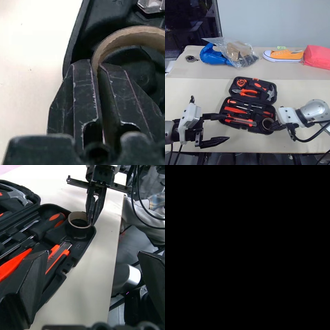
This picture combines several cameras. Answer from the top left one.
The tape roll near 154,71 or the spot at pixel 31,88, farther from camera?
spot at pixel 31,88

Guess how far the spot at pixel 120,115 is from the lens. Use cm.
6.6

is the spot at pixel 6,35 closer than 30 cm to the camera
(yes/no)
yes

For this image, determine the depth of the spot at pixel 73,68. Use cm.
9.0

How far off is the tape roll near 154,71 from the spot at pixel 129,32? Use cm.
2.6

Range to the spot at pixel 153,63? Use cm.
11.7

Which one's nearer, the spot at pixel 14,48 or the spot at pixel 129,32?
spot at pixel 129,32

